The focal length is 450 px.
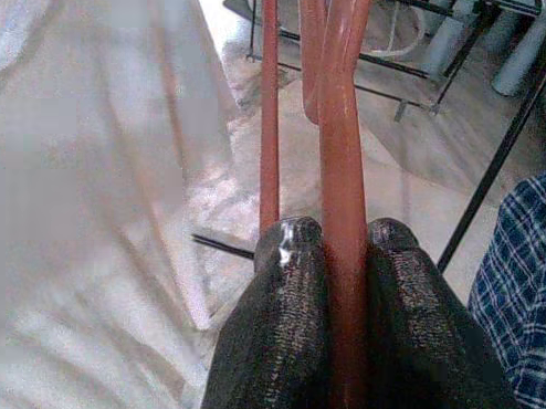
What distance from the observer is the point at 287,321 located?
6.2 centimetres

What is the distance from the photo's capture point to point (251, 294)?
0.225 ft

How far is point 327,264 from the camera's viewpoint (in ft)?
0.266

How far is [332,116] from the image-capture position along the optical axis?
0.322ft

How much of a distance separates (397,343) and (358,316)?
13 millimetres

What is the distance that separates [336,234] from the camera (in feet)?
0.275

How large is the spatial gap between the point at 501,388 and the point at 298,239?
37mm

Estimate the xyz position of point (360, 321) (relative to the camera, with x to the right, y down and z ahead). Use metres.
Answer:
(0.015, 0.020, 0.076)

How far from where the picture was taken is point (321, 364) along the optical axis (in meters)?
0.062

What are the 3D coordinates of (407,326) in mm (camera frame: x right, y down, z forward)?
(19, 18, 63)

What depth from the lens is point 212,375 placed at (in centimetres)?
5.7

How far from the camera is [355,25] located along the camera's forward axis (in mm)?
105

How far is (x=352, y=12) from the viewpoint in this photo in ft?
0.339

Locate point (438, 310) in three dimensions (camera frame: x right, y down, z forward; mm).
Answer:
(24, 15, 63)
